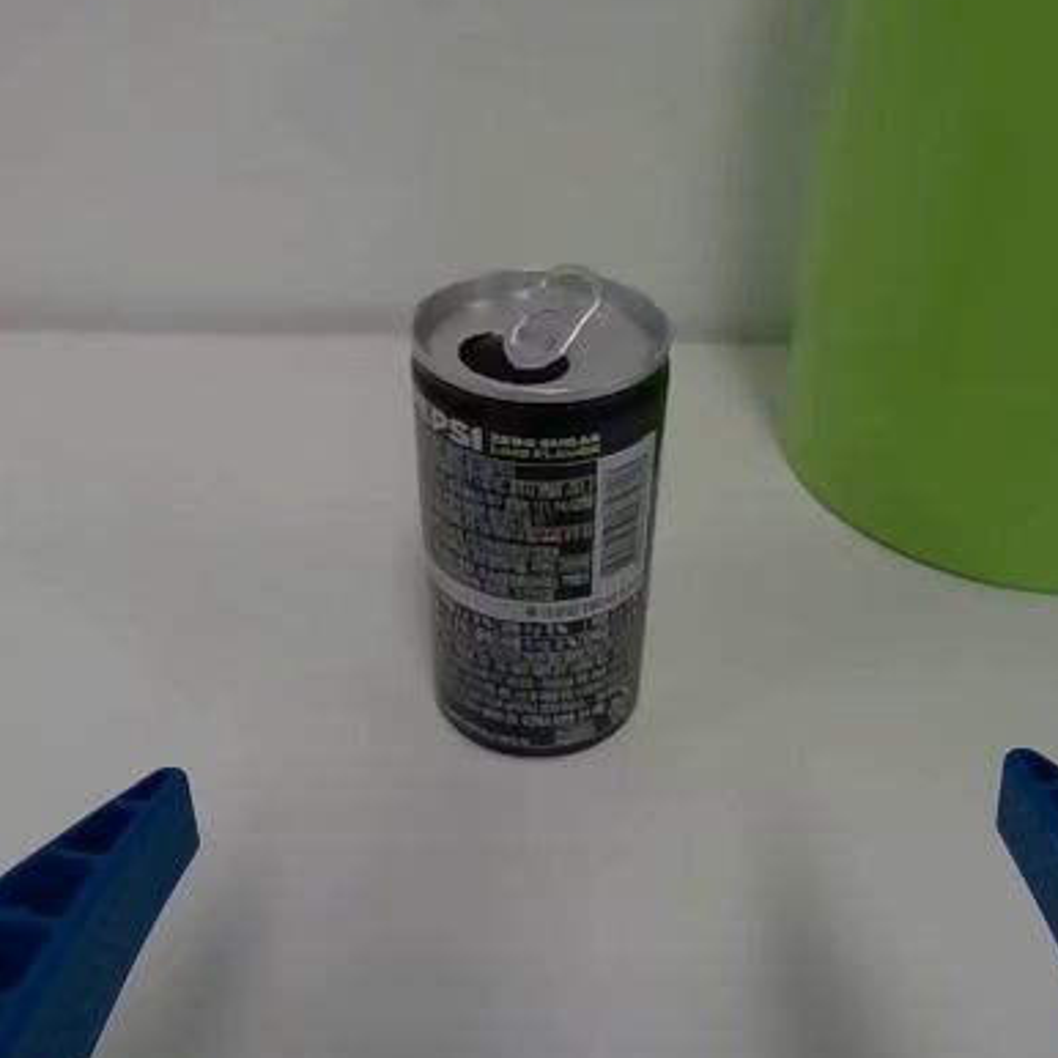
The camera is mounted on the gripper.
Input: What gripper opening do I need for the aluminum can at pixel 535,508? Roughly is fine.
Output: 5 centimetres
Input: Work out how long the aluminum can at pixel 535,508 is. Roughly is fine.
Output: 11 centimetres
